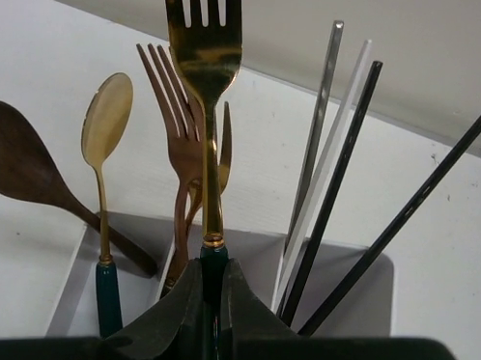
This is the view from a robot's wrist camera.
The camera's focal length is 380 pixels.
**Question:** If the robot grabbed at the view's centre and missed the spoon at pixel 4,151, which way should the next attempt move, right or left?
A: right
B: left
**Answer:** B

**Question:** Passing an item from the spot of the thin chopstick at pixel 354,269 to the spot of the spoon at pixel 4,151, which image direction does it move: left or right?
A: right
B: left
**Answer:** B

